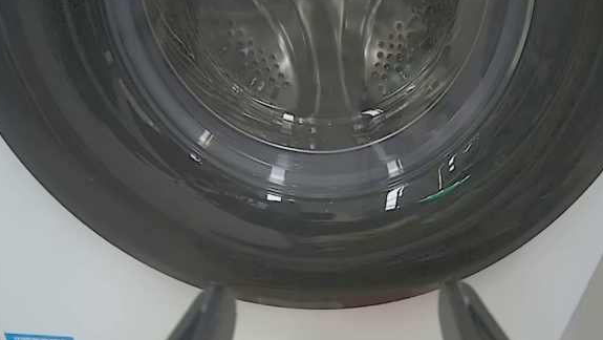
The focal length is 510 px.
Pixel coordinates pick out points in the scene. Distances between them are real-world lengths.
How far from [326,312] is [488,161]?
229 mm

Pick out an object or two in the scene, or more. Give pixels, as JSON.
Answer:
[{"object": "steel drum", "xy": [311, 42]}]

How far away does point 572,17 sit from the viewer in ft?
1.25

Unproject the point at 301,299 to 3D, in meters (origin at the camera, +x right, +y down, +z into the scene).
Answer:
(0.000, 0.122, 0.471)

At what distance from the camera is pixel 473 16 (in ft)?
1.33

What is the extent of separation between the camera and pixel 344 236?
1.484 ft

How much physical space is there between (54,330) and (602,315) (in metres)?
0.83

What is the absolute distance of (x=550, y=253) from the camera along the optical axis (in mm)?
449

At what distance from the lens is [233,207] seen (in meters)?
0.46

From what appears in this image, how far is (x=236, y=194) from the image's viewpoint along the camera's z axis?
45.5 centimetres

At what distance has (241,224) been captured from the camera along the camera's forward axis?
1.496 feet

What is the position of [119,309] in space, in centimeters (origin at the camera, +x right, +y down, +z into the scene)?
(-17.6, 13.5, 49.6)

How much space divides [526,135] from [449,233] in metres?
0.10

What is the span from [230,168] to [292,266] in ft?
0.34

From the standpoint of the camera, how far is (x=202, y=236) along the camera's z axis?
17.71 inches
